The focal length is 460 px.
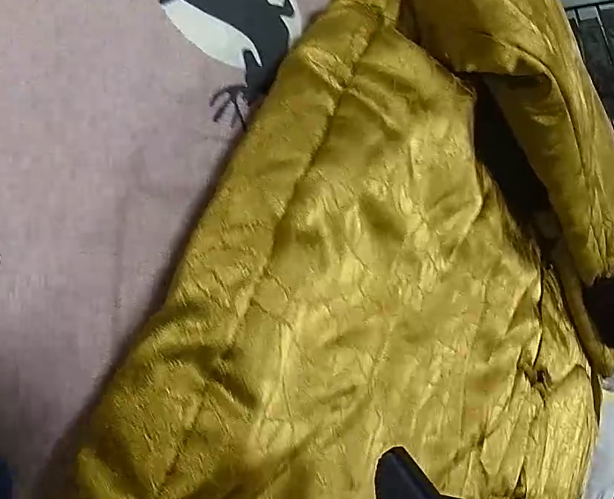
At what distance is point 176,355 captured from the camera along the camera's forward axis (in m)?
0.12

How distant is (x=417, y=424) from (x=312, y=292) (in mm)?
97

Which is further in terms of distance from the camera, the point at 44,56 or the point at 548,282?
the point at 548,282

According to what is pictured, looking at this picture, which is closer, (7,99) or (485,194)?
(7,99)

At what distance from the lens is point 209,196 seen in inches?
5.91

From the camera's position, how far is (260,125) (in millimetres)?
151

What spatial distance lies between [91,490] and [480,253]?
217 mm

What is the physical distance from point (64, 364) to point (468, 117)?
0.663 ft

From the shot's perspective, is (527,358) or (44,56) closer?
(44,56)

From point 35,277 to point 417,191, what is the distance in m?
0.14

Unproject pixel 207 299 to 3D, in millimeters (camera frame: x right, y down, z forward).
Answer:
(-28, 14, 124)

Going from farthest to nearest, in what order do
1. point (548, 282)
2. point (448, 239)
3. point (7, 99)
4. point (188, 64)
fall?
point (548, 282) > point (448, 239) > point (188, 64) > point (7, 99)

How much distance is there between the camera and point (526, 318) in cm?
28.0

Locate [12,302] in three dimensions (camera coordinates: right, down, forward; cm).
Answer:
(-7.8, 1.2, 10.2)

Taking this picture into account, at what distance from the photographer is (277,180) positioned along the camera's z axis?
0.468 feet

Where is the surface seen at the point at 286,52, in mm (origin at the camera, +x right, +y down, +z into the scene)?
(-5, -85, 184)

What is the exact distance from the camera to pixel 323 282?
148 millimetres

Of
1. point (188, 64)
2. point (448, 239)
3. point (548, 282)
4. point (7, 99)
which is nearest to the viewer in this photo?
point (7, 99)

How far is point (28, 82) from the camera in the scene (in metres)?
0.11

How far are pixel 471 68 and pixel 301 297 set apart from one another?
149 mm

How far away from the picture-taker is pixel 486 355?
0.793ft

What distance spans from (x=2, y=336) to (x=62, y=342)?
1.8 cm

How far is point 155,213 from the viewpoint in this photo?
13.6cm
